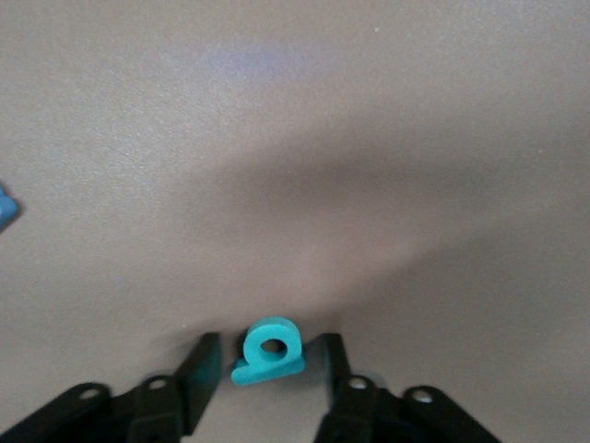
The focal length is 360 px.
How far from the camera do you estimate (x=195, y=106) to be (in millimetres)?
136

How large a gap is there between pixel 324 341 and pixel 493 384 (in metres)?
0.082

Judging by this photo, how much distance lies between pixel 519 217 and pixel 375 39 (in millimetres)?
92

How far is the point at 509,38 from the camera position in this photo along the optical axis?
133 mm

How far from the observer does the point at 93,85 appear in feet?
0.441

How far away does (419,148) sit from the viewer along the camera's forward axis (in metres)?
0.140

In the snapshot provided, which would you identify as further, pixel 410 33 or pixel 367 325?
pixel 367 325

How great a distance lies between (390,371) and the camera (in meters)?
0.158

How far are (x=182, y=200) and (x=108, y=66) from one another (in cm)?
5.7

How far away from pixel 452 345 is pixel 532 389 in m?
0.045

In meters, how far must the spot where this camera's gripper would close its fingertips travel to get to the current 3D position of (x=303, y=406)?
0.027

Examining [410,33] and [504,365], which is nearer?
[410,33]

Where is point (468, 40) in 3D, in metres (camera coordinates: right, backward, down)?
(0.064, -0.133, -0.069)

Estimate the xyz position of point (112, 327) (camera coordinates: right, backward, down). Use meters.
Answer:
(-0.080, -0.153, 0.045)

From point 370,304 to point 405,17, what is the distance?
0.372ft

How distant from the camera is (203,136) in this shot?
139 mm

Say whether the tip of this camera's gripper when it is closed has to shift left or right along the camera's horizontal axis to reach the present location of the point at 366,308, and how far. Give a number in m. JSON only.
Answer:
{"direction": "right", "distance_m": 0.040}

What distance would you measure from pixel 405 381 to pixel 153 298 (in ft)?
0.383

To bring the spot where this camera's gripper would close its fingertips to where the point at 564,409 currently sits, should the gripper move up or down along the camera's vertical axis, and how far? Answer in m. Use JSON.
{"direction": "down", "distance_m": 0.026}

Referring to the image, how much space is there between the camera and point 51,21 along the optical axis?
5.13 inches

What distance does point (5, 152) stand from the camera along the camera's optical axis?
0.455 feet

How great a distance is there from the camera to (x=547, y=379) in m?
0.160

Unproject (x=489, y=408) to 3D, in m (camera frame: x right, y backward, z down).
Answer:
(0.088, -0.162, 0.085)

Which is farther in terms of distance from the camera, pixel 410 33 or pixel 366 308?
pixel 366 308

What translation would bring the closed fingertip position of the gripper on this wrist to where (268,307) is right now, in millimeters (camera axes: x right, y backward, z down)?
(-1, 12, -24)
